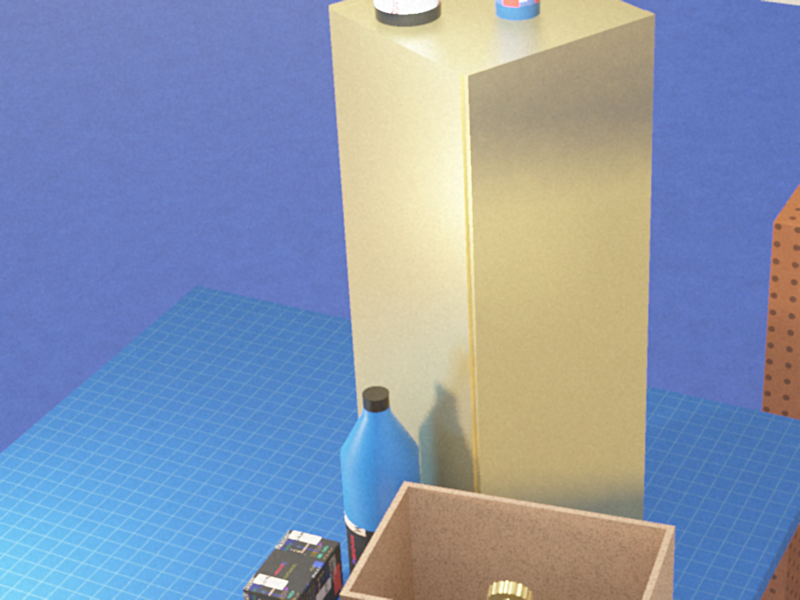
Using depth, how far is pixel (664,535) from pixel (545,502)? I need it in meters. 0.20 metres.
How far is pixel (599,589) to pixel (515,214)? I need it in meters. 0.43 metres.
distance camera pixel (545,502)
I need it in meters. 2.07 metres.
Compute the norm of the vector from pixel (513,28) to pixel (572,105). I need it in meters. 0.10 metres.
Which is farther from the spot the photo was taken from, pixel (662,519) or pixel (515,214)? Pixel (662,519).
